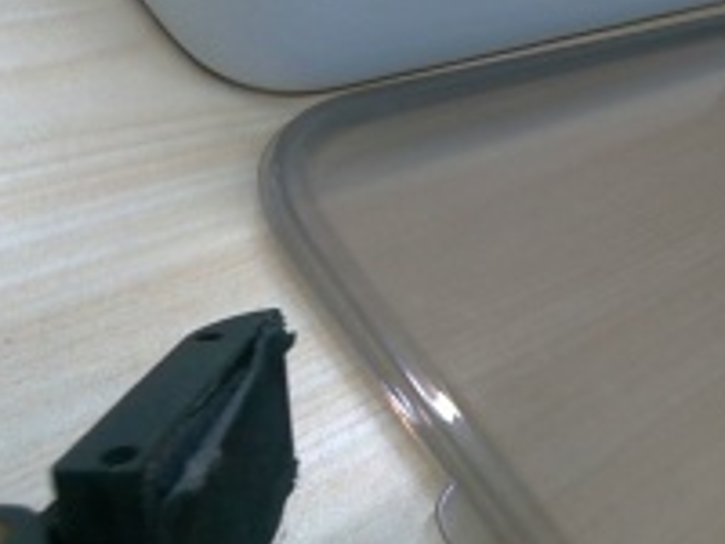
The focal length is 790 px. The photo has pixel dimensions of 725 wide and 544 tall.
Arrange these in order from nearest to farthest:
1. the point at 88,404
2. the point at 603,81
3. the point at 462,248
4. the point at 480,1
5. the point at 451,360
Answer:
the point at 88,404 → the point at 451,360 → the point at 462,248 → the point at 480,1 → the point at 603,81

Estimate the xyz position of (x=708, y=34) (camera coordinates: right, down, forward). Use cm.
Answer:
(13.3, -9.2, 28.8)

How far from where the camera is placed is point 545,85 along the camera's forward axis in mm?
241

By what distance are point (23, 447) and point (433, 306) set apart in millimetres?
83

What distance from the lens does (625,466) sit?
0.523ft

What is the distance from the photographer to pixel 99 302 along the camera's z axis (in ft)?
0.524

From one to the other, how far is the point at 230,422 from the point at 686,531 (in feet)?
0.364

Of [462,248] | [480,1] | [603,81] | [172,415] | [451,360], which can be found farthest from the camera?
[603,81]

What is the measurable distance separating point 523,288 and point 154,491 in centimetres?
12.8

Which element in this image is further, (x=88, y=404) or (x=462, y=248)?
(x=462, y=248)

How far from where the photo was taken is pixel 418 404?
0.159 m

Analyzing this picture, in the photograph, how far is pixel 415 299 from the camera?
17.6 centimetres

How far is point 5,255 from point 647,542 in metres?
0.136

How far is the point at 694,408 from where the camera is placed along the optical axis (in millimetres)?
173

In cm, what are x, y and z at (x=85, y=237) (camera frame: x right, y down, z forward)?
(-5.4, -0.7, 16.9)

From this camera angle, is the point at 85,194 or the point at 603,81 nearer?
the point at 85,194

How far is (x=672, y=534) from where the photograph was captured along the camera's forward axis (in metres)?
0.151

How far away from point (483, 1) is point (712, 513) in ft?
0.463

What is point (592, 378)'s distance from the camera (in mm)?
172

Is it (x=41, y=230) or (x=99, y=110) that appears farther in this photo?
(x=99, y=110)

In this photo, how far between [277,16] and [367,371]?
83 millimetres

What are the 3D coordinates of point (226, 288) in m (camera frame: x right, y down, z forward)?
(-0.027, 0.004, 0.168)

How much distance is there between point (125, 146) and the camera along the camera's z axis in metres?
0.187
